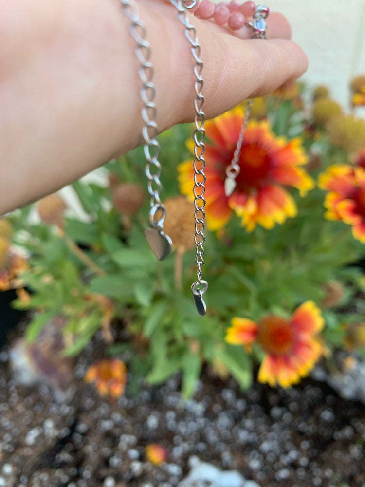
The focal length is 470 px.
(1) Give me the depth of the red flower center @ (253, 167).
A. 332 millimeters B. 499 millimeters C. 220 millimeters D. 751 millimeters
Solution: C. 220 millimeters
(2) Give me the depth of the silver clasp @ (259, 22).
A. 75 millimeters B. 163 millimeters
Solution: B. 163 millimeters
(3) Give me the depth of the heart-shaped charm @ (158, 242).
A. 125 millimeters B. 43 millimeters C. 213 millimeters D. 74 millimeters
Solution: A. 125 millimeters
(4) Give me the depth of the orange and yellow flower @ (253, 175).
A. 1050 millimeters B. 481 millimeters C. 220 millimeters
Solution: C. 220 millimeters
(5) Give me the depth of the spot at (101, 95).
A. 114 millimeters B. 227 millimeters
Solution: A. 114 millimeters
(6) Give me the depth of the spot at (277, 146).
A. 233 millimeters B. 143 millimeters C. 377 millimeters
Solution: A. 233 millimeters
